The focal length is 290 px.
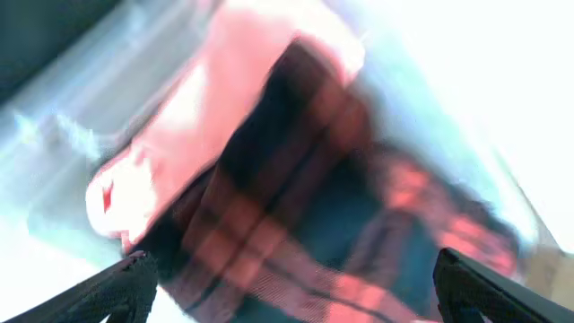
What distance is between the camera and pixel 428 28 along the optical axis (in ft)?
1.332

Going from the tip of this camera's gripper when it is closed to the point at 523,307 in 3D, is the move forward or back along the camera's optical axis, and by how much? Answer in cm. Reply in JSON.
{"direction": "back", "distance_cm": 4.0}

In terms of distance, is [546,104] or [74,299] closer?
[74,299]

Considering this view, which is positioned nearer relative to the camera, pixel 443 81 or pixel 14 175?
pixel 14 175

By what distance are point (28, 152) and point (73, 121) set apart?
0.034 meters

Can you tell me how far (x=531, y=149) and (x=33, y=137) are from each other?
699 millimetres

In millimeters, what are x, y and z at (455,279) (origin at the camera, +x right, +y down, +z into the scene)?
(42, 30, 73)

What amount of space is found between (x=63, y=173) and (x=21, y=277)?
71mm

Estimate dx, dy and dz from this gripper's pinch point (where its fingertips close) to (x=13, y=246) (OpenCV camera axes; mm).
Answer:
(-180, 22, 95)

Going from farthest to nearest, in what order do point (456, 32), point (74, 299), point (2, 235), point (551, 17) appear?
point (456, 32) > point (551, 17) > point (2, 235) > point (74, 299)

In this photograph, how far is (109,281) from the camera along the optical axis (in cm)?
7.2

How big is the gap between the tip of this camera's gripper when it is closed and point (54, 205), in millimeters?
196

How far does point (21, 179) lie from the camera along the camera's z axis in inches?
7.67

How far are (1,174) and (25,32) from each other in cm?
9.3

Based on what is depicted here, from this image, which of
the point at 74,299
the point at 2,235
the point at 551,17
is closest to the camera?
the point at 74,299

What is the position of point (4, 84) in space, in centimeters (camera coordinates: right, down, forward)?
(-17.6, -4.8, 17.8)

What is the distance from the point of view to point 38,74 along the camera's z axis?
187 mm

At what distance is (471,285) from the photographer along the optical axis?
68 mm

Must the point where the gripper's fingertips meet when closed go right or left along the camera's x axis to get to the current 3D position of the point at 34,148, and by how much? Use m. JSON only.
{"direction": "left", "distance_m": 0.173}

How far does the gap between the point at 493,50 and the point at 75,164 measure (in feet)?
1.598

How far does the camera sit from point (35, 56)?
0.589 feet

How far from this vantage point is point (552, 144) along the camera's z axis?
1.615ft

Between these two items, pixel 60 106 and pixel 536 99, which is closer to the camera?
pixel 60 106

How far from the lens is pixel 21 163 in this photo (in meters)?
0.195

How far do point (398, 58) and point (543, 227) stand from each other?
0.674m

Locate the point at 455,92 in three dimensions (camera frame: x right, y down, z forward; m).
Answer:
(0.278, -0.116, 0.484)

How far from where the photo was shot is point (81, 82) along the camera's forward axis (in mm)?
207
